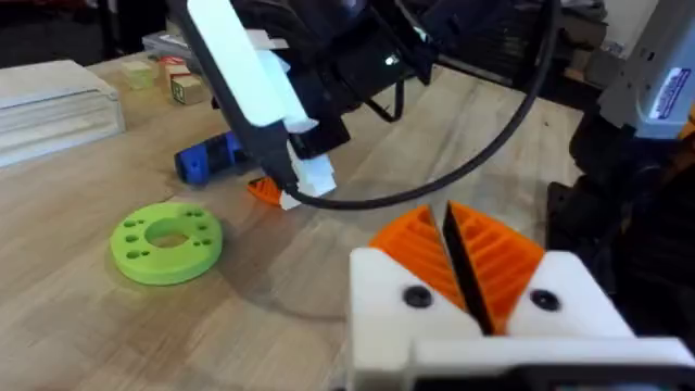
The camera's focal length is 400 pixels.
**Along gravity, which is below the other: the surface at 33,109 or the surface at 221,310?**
surface at 221,310

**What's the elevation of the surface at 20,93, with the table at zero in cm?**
5.2

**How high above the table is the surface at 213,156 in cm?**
3.2

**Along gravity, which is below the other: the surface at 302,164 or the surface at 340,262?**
surface at 340,262

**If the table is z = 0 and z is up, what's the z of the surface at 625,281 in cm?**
1.5

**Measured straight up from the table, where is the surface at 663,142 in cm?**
15.1

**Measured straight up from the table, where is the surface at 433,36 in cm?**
20.5

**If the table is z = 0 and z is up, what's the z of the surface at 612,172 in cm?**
10.9

